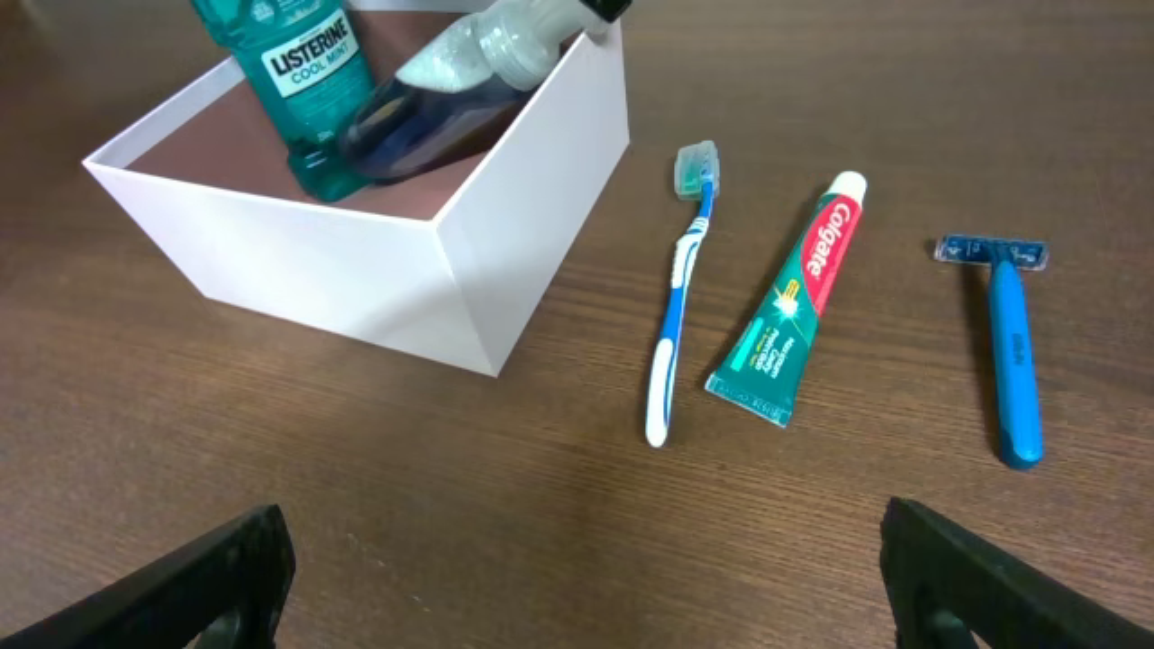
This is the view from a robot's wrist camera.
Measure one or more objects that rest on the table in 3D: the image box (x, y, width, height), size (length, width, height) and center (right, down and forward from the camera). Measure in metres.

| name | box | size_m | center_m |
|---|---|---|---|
| blue razor | [934, 234, 115, 235] | [0.112, 0.042, 0.017] | [0.167, 0.004, 0.237] |
| toothpaste tube | [707, 171, 160, 256] | [0.136, 0.031, 0.022] | [0.104, -0.016, 0.262] |
| blue white toothbrush | [646, 141, 73, 306] | [0.181, 0.024, 0.016] | [0.051, -0.024, 0.282] |

